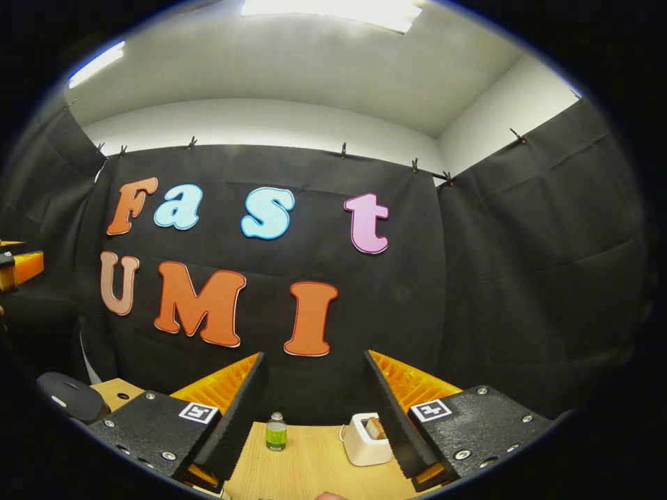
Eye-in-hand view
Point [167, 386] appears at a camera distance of 54 cm.
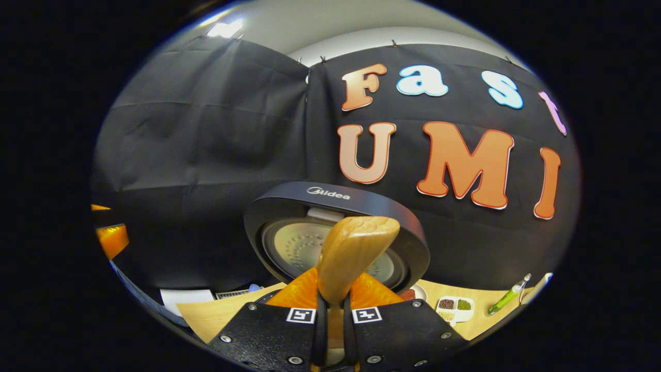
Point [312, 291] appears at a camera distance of 9 cm.
